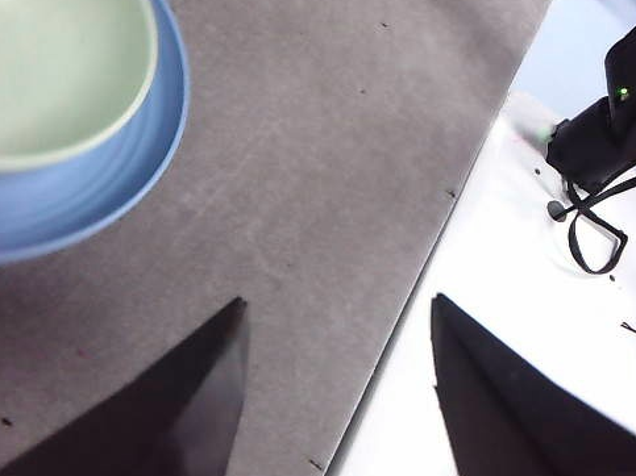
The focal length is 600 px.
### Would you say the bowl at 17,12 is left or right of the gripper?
left

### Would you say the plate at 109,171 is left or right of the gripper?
left

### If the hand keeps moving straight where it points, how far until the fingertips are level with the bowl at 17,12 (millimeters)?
around 191 mm

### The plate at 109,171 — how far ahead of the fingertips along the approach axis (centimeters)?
around 18.6 cm

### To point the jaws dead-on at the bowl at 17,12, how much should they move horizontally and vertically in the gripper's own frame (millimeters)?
156 mm left, 41 mm up

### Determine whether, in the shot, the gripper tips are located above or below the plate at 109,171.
below

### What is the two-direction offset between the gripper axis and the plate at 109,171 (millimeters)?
121 mm left, 38 mm down

